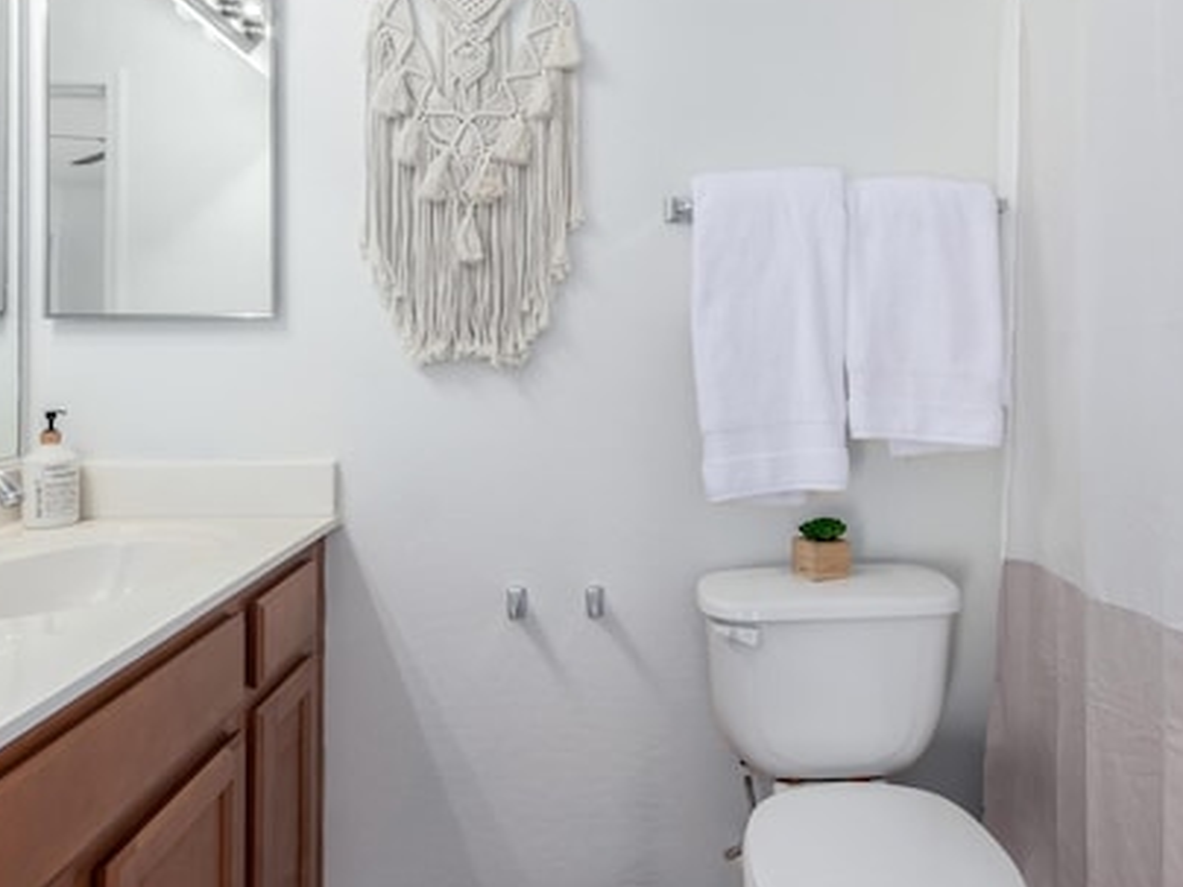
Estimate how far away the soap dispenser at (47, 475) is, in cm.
140.9
